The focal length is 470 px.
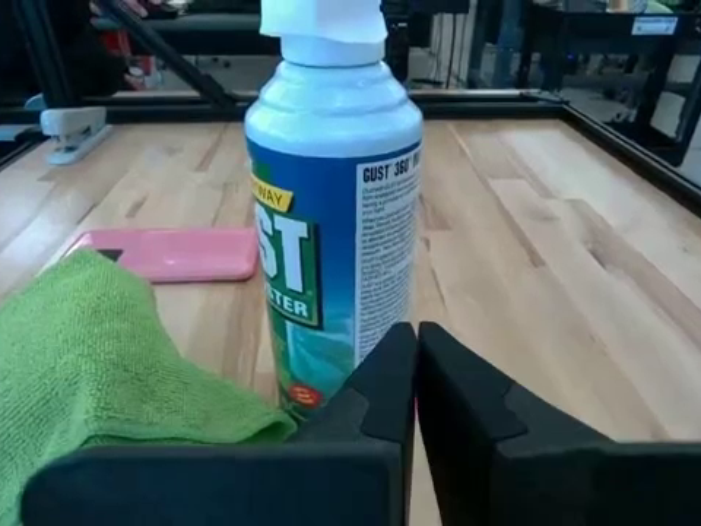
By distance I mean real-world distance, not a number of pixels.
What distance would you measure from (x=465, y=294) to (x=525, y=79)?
2.49 meters

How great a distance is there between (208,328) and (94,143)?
0.41 meters

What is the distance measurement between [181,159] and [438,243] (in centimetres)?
33.5

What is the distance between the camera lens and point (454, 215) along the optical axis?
44.4 cm

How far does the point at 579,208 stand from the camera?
0.45 m

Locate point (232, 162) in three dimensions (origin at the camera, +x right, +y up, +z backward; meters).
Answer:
(-0.135, 0.116, -0.557)

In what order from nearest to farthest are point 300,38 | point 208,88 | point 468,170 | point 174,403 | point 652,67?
point 300,38, point 174,403, point 468,170, point 208,88, point 652,67

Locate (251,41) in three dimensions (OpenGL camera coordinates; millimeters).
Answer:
(-195, 441, -956)

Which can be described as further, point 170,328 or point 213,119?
point 213,119

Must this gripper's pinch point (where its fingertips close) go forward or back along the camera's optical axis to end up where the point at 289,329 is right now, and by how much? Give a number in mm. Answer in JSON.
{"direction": "forward", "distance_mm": 86}

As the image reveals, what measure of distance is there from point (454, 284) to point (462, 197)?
15.1 cm

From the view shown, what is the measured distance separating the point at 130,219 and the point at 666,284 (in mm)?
451

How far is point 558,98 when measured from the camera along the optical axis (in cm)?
72.5

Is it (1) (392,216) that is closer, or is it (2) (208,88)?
(1) (392,216)

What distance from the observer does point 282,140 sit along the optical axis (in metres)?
0.15

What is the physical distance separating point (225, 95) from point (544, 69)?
2.00 metres

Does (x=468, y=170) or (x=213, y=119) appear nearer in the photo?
(x=468, y=170)

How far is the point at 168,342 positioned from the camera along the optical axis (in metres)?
0.23

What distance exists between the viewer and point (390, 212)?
0.17 metres

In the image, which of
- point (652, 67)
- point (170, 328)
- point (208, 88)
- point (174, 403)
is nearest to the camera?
point (174, 403)

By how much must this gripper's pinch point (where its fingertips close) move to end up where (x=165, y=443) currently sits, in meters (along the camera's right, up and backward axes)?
(-0.089, -0.053, -0.083)

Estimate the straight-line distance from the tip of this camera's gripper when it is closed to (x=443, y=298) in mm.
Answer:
235

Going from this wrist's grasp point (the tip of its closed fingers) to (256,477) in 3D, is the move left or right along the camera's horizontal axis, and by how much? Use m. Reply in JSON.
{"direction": "left", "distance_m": 0.022}

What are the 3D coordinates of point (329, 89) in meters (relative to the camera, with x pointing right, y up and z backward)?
(-0.006, 0.054, -0.150)

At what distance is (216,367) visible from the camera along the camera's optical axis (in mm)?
286

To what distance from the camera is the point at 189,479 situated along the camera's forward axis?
0.04 m

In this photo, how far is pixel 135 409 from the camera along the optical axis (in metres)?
0.19
